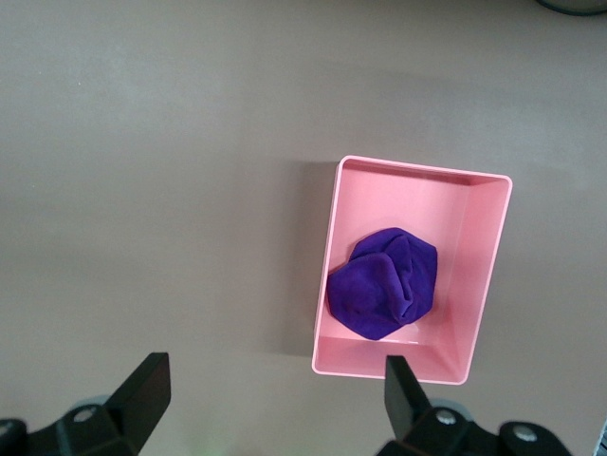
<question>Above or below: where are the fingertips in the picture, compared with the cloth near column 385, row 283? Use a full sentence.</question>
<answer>The fingertips appear below the cloth near column 385, row 283 in the picture.</answer>
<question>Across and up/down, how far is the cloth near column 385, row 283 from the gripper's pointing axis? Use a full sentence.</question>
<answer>Move the gripper 5.5 in to the right and 2.9 in down.</answer>
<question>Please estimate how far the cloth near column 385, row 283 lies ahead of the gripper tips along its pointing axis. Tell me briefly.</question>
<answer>Still 16.1 in.</answer>
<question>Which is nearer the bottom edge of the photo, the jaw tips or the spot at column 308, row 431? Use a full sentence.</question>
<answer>The spot at column 308, row 431 is nearer the bottom of the photo than the jaw tips.</answer>
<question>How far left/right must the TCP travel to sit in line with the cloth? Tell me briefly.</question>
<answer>Close to 5.5 in to the right.</answer>
